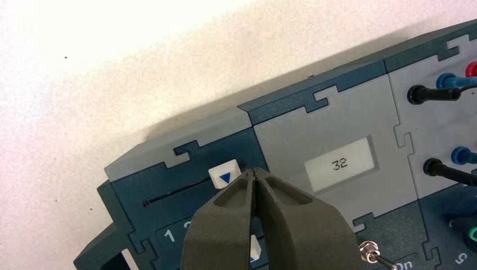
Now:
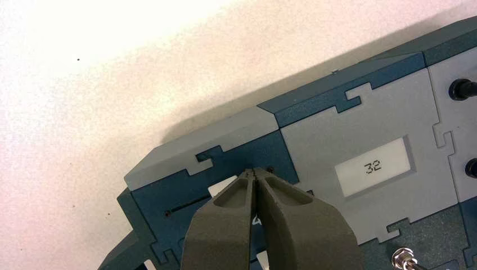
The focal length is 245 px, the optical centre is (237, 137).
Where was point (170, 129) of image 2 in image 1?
[154, 127]
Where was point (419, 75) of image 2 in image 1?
[381, 80]
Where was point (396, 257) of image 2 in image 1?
[361, 249]
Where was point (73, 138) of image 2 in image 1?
[58, 134]
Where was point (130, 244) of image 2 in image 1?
[109, 234]
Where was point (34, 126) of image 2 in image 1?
[18, 121]
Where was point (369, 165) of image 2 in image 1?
[336, 162]
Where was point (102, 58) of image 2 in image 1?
[89, 57]
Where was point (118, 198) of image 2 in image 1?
[98, 189]
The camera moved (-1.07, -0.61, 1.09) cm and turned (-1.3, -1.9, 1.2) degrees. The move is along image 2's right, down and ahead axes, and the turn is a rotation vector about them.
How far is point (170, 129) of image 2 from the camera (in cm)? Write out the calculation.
Same point in image 1: (154, 127)
Lens distortion: small
With the camera's turn undone = (154, 127) rotated by (1.3, 1.9, -1.2) degrees = (163, 123)
Parallax in x = 163 − 170 = -7 px, too small to triangulate
Depth by eye ≈ 23.1 cm
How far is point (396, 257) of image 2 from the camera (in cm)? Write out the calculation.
Same point in image 1: (361, 249)
Lens distortion: small
With the camera's turn undone = (361, 249) rotated by (1.3, 1.9, -1.2) degrees = (372, 242)
Parallax in x = 372 − 396 = -24 px
Pixels from centre = 372 − 237 = 135 px
Depth = (focal length × move right − pixels from centre × move ahead) / parallax = (245 × (-1.07) − 135 × 1.09) / (-24) = (-262.15 − 147.15) / (-24) = -409.3 / (-24) = 17.1 cm
